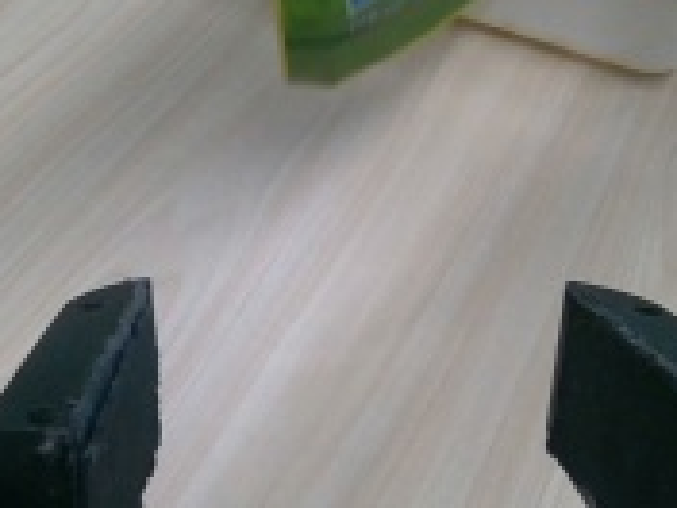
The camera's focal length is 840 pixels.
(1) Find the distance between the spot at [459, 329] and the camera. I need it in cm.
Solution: about 31.3 centimetres
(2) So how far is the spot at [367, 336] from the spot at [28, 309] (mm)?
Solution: about 126 millimetres
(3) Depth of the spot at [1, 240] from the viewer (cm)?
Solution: about 32.2 centimetres
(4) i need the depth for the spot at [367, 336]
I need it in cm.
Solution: about 30.8 centimetres
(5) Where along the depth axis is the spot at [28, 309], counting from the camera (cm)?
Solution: about 30.4 centimetres
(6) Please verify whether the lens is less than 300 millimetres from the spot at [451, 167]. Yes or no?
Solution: no
